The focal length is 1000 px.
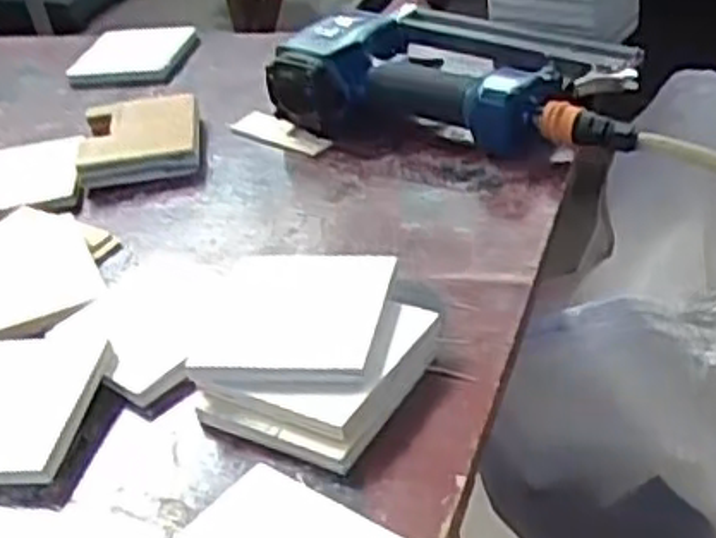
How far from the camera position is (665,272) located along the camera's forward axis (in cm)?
82.4

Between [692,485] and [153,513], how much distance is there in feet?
0.960

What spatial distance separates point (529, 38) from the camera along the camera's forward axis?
0.711 metres

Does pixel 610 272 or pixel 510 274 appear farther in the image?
pixel 610 272

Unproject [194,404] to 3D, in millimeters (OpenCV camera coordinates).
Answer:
(-79, 66, 493)

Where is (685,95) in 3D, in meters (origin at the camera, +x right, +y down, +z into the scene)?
(0.234, -0.124, 0.698)

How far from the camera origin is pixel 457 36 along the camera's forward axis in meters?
0.720

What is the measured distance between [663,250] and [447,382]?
1.233 feet

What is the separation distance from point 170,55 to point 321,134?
20.9cm

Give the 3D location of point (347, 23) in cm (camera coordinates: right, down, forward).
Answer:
(-0.7, -17.0, 70.0)

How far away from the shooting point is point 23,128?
777 millimetres

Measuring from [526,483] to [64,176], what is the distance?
1.278 ft

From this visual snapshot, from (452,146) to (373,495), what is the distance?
0.295 m

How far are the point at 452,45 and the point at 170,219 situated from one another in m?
0.239

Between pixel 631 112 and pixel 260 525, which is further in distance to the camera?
pixel 631 112

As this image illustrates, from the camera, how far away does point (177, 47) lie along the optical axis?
2.748ft

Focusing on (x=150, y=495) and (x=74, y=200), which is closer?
(x=150, y=495)

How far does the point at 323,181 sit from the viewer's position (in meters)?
0.655

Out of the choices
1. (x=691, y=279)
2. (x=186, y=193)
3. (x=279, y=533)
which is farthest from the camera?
(x=691, y=279)

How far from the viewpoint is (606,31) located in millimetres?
764

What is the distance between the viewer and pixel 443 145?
668 mm

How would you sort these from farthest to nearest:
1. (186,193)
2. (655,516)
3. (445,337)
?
(186,193) → (655,516) → (445,337)

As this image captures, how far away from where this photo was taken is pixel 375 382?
466 mm
